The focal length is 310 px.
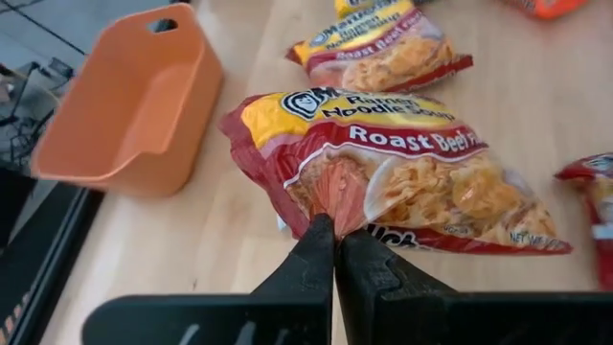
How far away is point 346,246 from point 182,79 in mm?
385

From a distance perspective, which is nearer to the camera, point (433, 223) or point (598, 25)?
point (433, 223)

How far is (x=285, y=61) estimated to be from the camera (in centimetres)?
34.8

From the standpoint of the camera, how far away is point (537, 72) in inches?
9.47

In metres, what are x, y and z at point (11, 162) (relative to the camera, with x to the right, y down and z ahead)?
(-1.977, -0.086, 2.044)

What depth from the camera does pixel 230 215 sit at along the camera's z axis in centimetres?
28.9

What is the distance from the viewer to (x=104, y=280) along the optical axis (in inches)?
12.23

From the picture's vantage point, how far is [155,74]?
0.41m

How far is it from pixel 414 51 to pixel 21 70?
10.699ft

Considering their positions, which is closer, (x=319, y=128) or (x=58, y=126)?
(x=319, y=128)

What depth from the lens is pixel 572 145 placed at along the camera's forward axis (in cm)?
21.1

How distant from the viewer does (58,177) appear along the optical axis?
272mm

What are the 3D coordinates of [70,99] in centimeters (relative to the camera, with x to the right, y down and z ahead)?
(-25.4, -8.1, 32.7)

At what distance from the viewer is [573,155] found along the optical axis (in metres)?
0.21

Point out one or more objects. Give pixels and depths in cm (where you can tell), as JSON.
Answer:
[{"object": "wrapper", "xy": [329, 195]}, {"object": "red-and-yellow Roast Beef noodle packet", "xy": [402, 164], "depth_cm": 11.9}]

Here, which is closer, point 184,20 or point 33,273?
point 184,20

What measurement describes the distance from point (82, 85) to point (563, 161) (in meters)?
0.45

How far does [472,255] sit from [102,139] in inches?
15.32
